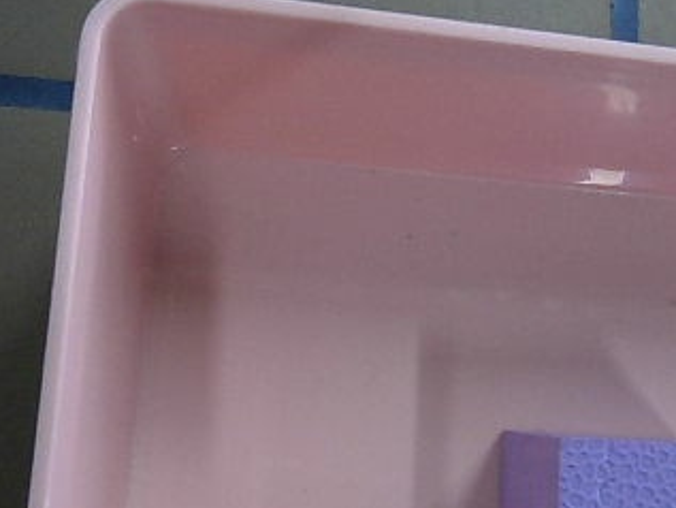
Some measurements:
Could you estimate how far point (521, 314) is from the camera?
32.4 cm
Please tell me the depth of point (344, 161) as seen from the camera.
32.2 cm
From where the camera is, is point (640, 3) the more distant one compared to point (591, 487)? Reply YES or NO.
YES
What's the camera's distance to point (210, 331)?
31.1 cm
What depth would a depth sensor at the camera report for point (660, 395)?
32.6 cm
What is the true 3D distance from point (660, 395) to point (210, 331)?
14.9 cm
At what distance from the camera does point (195, 351) appear?
31.0 cm
